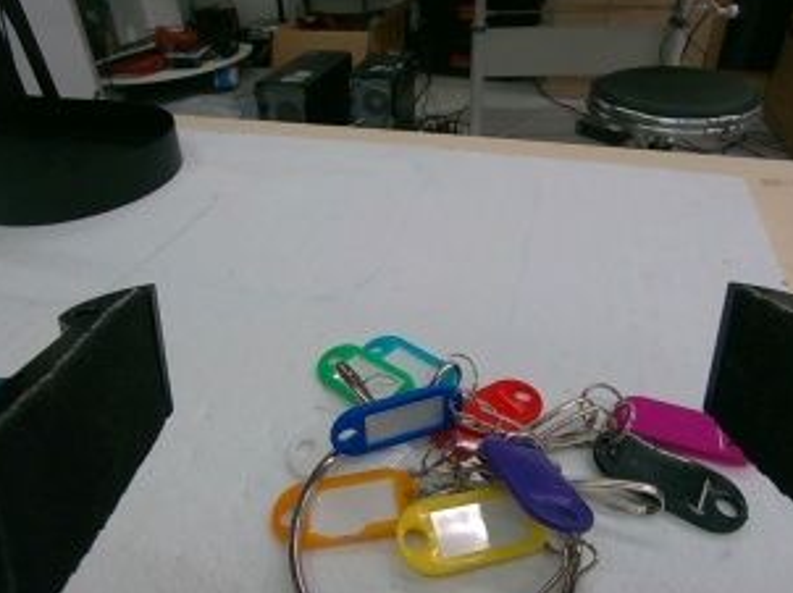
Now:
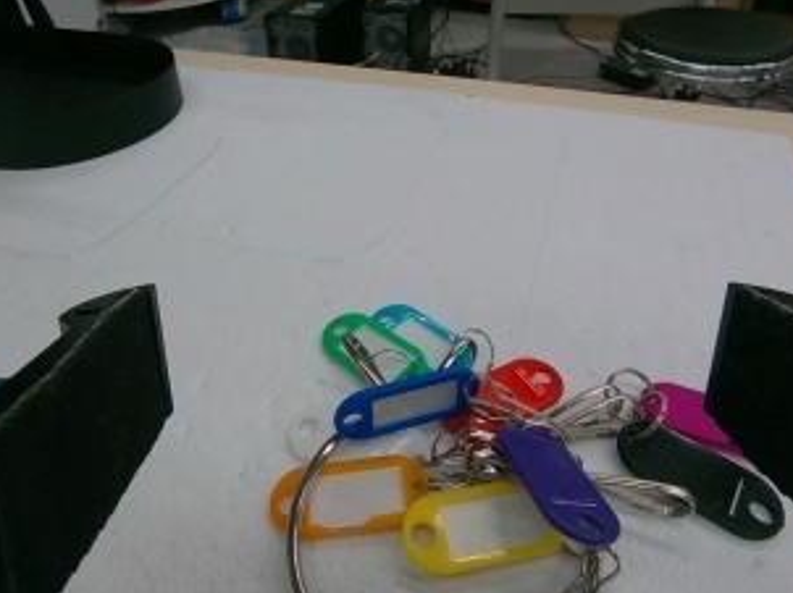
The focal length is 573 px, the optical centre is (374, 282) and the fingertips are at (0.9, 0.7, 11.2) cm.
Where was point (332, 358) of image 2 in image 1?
[327, 386]
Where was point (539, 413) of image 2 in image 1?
[521, 426]
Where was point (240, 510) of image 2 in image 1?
[244, 525]
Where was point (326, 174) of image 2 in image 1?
[318, 222]
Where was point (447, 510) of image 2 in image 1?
[437, 515]
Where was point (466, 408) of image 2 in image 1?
[452, 423]
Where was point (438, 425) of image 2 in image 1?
[428, 441]
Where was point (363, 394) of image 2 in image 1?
[356, 410]
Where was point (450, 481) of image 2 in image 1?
[439, 490]
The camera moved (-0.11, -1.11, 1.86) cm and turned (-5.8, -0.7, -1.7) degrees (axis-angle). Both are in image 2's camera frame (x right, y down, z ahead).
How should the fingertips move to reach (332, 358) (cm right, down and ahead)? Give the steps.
In image 1: (327, 386)
Lens distortion: small
Corrected for the turn = (327, 386) rotated by (5.8, 0.7, 1.7) degrees = (332, 326)
Shift in y = 326 - 358 = -32 px
Pixels from centre = 326 - 282 = 44 px
Depth = (focal length · move down - pixels from centre · move ahead) / shift = (573 · (-1.11) - 44 · 1.86) / (-32) = (-636.03 - 81.84) / (-32) = -717.87 / (-32) = 22.4 cm
Right of the camera = (x - centre x) · depth / focal length = (332 - 374) · 22.4 / 573 = -1.6 cm
Down from the camera = (y - centre y) · depth / focal length = (358 - 282) · 22.4 / 573 = 3.0 cm
From the fingertips = (right, down, depth) - fingertips = (-1.6, 3.0, 22.4) - (0.9, 0.7, 11.2) = (-2.5, 2.3, 11.2) cm
Between the fingers? no
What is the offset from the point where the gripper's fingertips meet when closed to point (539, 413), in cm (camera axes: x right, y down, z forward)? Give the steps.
In image 1: (521, 426)
Lens distortion: small
Corrected for the turn = (521, 426) rotated by (5.8, 0.7, 1.7) degrees = (522, 370)
Shift in y = 370 - 413 = -43 px
Pixels from centre = 370 - 282 = 88 px
Depth = (focal length · move down - pixels from centre · move ahead) / shift = (573 · (-1.11) - 88 · 1.86) / (-43) = (-636.03 - 163.68) / (-43) = -799.71 / (-43) = 18.6 cm
Right of the camera = (x - centre x) · depth / focal length = (539 - 374) · 18.6 / 573 = 5.4 cm
Down from the camera = (y - centre y) · depth / focal length = (413 - 282) · 18.6 / 573 = 4.3 cm
From the fingertips = (right, down, depth) - fingertips = (5.4, 4.3, 18.6) - (0.9, 0.7, 11.2) = (4.5, 3.6, 7.4) cm
Between the fingers? no
